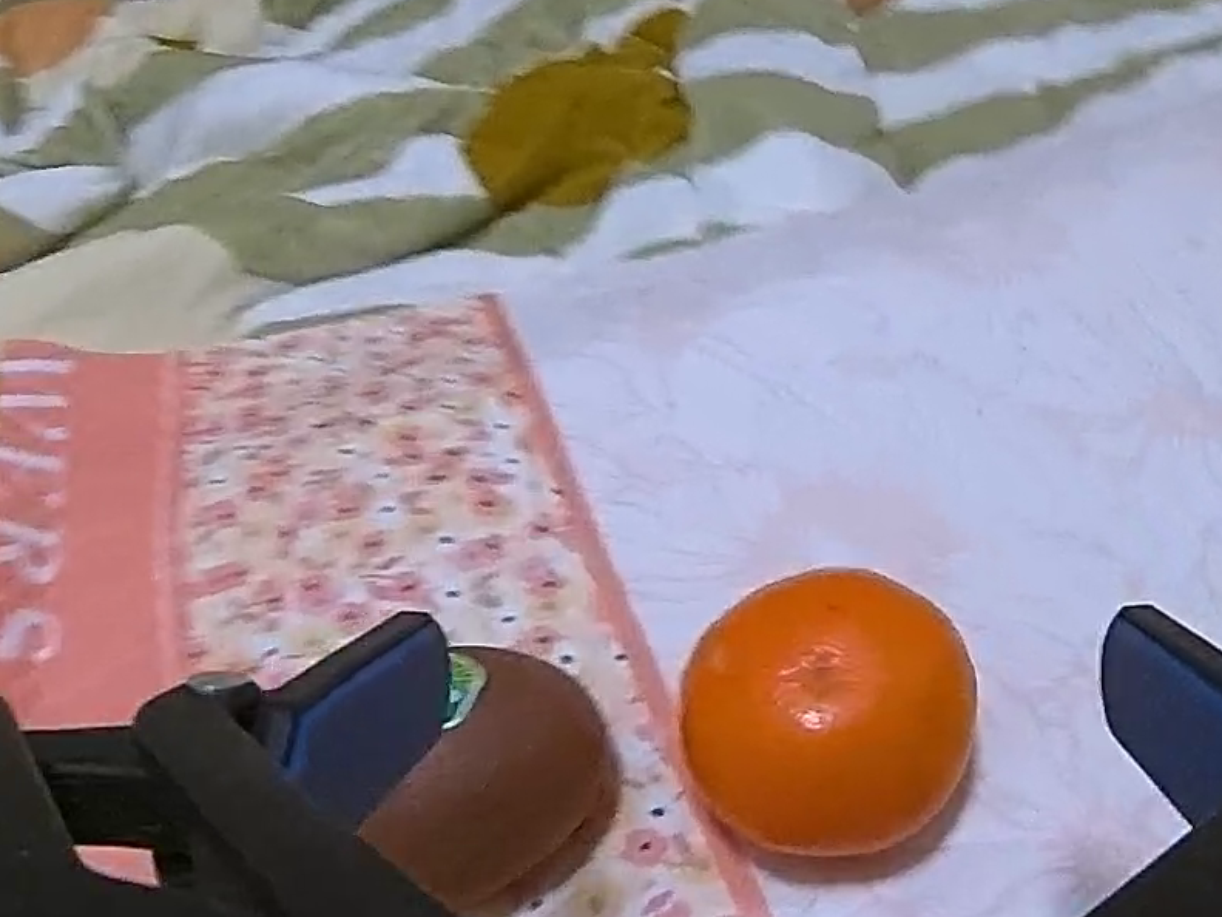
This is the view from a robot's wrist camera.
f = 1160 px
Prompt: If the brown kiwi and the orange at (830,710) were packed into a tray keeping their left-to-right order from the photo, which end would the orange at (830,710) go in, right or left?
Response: right

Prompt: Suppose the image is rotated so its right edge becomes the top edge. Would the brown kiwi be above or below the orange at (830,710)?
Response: below

